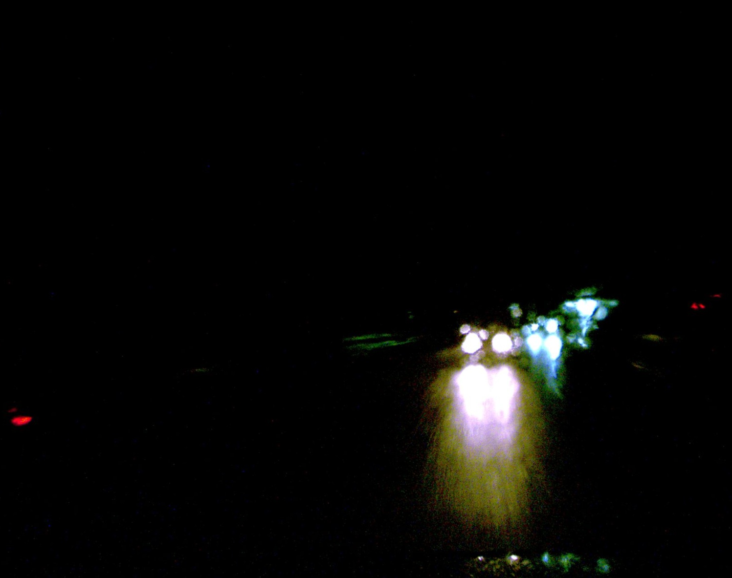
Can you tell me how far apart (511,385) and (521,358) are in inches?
294

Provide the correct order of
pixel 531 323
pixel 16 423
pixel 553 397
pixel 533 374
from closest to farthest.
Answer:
pixel 16 423 < pixel 553 397 < pixel 533 374 < pixel 531 323

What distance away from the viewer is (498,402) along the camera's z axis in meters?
8.40

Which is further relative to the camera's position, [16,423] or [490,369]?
[490,369]

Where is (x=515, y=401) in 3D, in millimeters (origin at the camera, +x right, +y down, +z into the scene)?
(3030, 2275, 8609)

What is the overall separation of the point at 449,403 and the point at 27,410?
656cm

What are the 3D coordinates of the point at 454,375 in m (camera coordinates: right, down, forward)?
(2.65, 2.61, 13.09)

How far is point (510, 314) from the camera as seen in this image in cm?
7211

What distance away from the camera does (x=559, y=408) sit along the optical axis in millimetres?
7623

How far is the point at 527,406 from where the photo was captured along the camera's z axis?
7.96m

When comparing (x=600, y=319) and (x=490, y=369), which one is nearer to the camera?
(x=490, y=369)

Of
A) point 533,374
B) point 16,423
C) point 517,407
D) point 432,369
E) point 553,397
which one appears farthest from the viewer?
point 432,369

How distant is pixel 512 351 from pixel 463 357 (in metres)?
2.41

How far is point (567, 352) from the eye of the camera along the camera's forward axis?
1910cm

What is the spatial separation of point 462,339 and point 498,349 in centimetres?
1581

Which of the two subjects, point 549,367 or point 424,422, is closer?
point 424,422

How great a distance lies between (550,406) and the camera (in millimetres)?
7848

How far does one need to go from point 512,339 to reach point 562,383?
286 inches

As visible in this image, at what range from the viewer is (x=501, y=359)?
17186 mm

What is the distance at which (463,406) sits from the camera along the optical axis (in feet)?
27.3

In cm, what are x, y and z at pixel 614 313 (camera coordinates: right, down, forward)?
(3468, 321, 5805)

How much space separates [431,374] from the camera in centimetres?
1353

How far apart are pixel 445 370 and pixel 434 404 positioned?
616 cm
